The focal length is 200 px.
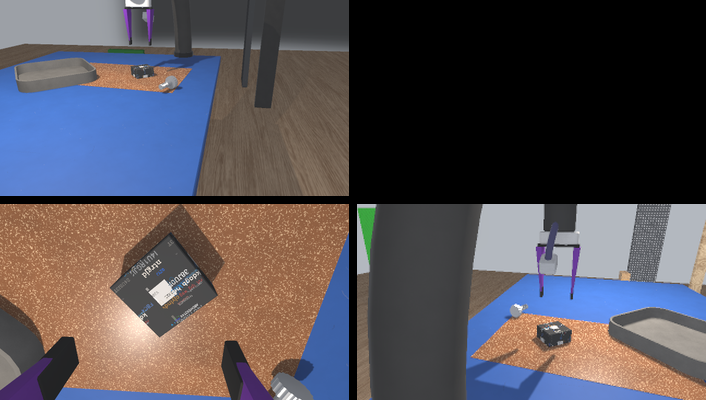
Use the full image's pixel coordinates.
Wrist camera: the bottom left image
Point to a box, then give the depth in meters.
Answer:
(164,286), 0.154 meters

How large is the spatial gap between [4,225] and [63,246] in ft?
0.163

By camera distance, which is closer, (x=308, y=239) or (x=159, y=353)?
(x=308, y=239)

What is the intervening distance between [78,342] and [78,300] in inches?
1.94

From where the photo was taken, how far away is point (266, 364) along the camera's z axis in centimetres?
22.1

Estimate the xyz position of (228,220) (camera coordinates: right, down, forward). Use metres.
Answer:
(0.044, -0.067, 0.164)

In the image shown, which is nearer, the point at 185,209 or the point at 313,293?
the point at 185,209

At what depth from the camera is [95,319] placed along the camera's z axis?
7.99 inches

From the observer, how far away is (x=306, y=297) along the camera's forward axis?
0.618 feet

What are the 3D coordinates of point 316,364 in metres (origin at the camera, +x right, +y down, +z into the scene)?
(0.156, 0.069, 0.220)

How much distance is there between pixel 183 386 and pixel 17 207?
0.237 m

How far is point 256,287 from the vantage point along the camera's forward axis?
0.186 meters

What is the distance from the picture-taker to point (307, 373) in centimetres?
22.5

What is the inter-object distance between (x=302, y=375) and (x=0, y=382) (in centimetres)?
35.1

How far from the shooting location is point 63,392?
0.245m

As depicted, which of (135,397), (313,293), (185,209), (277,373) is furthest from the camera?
(135,397)

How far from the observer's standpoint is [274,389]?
0.207 metres

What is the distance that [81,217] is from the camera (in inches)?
6.50
